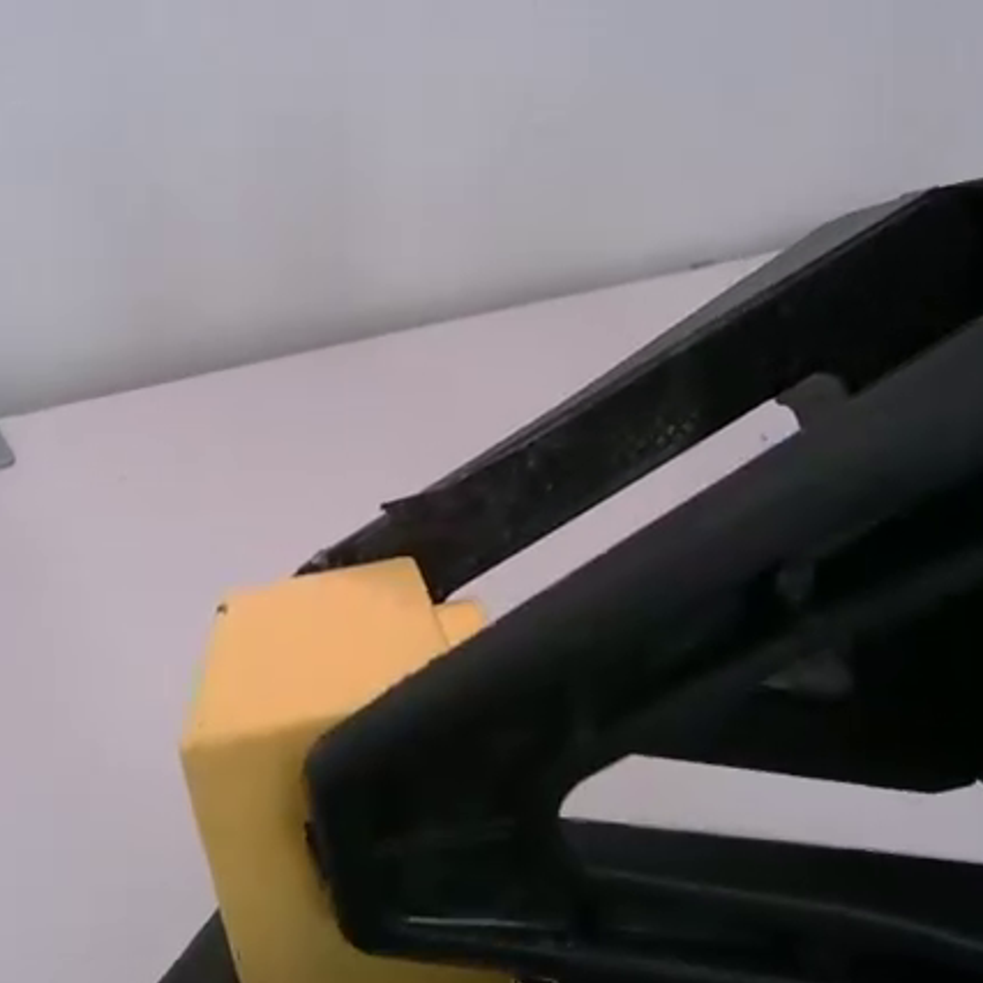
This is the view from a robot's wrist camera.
lateral offset of the yellow block near 257,820 from the gripper fingers, in m?
From here, 0.010 m left.
